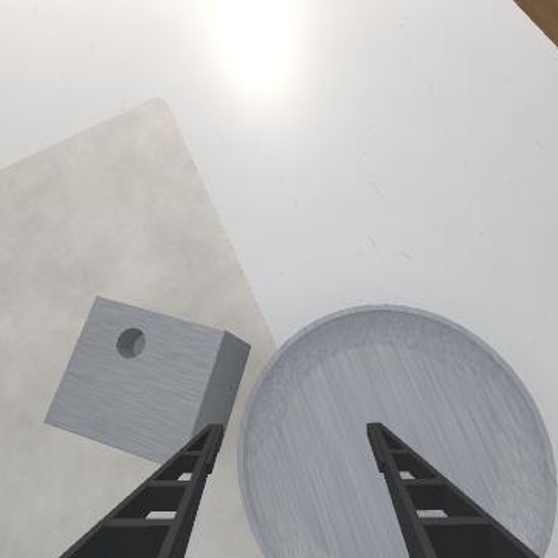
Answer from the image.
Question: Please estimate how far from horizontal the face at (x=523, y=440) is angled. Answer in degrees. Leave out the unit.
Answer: 29

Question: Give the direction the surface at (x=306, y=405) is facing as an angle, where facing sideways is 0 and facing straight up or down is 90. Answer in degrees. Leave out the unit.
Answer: 90

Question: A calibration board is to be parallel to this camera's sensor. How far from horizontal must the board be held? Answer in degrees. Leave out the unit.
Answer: 19

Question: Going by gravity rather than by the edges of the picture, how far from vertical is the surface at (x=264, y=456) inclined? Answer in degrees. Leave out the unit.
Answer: 66

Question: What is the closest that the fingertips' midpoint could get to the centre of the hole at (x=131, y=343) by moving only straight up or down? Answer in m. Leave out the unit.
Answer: 0.103

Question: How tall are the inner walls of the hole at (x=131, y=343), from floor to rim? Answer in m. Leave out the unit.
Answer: 0.019

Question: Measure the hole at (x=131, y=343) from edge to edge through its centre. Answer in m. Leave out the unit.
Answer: 0.017

